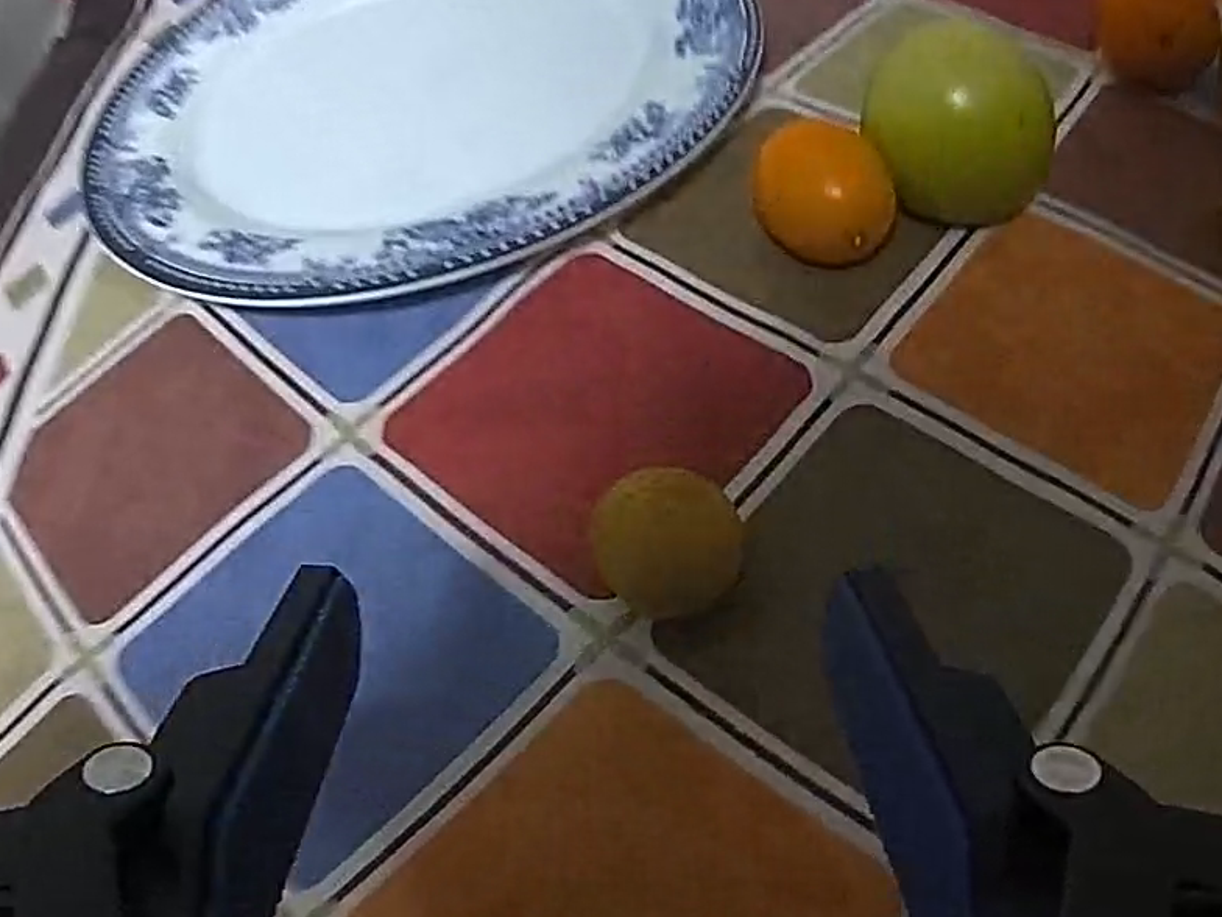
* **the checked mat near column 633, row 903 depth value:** 13.3 centimetres
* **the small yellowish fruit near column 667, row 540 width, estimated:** 2.6 centimetres
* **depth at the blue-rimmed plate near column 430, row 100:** 28.5 centimetres
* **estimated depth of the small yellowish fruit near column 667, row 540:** 15.5 centimetres
